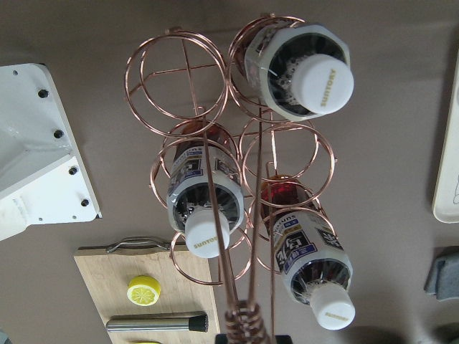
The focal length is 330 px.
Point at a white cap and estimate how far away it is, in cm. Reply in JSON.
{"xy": [323, 79], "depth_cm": 21.2}
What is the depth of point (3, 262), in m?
0.633
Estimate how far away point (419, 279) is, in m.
0.617
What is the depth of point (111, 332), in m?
0.688
